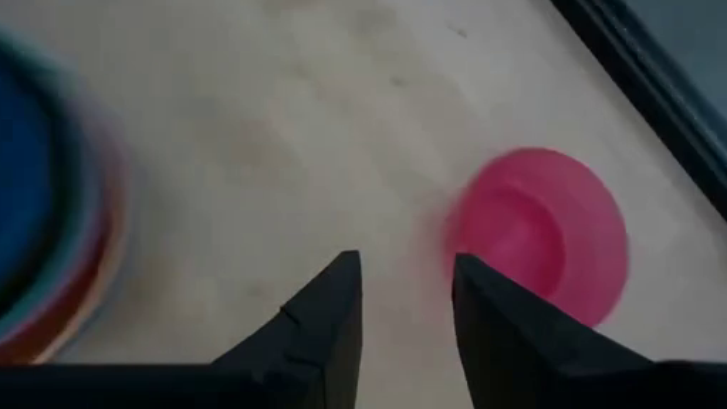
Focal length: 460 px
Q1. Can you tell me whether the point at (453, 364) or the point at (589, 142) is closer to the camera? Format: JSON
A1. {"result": "point at (453, 364)"}

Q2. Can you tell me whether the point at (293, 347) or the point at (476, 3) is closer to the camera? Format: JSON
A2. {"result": "point at (293, 347)"}

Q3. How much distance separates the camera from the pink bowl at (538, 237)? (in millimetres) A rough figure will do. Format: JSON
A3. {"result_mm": 338}

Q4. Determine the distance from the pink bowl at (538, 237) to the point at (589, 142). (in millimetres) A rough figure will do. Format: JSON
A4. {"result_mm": 99}

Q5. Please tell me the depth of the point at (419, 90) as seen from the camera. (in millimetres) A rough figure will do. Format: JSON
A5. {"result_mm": 343}

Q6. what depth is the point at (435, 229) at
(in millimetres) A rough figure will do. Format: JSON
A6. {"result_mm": 325}

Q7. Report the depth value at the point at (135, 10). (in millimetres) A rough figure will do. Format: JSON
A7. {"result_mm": 301}

